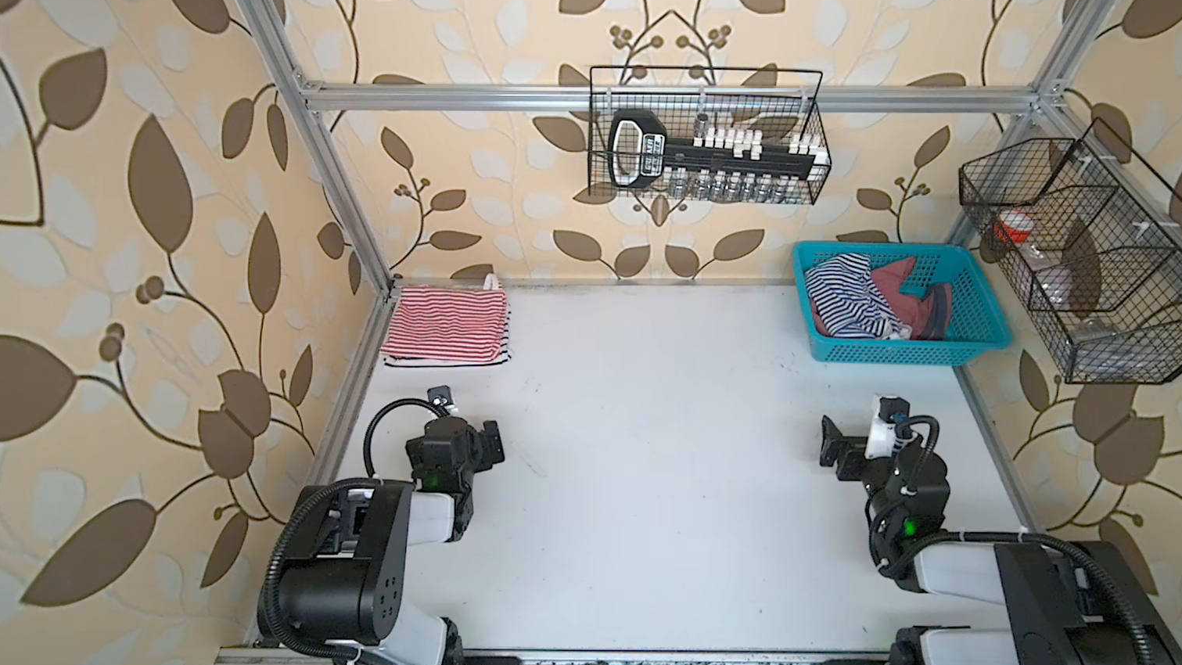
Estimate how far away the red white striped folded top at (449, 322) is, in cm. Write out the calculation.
Edges: (388, 326), (510, 317)
Physical size ~ 23.3 cm
Size in the image = sqrt((510 - 388)**2 + (326 - 317)**2) = 122 px
Focal length ~ 580 px
Distance = focal length * physical size / size in the image = 580 * 23.3 / 122 = 110.8 cm
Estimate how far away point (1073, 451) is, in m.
0.892
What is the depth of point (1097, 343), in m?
0.641
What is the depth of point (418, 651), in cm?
59.9
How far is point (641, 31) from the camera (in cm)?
87.0
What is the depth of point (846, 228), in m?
1.152
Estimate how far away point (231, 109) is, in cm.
79.9
